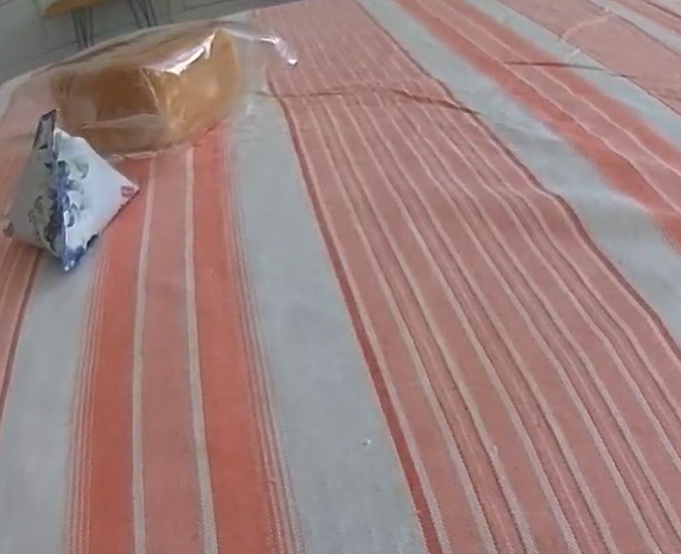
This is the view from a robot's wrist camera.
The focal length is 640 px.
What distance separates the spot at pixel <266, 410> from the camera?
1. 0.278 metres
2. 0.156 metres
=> 2
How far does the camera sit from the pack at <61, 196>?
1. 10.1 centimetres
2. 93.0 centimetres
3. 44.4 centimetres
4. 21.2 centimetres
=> 4
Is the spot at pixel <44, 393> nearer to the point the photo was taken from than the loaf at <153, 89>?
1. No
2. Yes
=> 2
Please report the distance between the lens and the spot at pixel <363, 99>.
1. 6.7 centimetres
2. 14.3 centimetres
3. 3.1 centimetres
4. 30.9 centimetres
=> 4
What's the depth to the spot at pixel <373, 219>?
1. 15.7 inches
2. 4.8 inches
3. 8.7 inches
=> 3
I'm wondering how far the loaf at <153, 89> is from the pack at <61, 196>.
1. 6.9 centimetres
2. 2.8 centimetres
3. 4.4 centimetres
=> 1
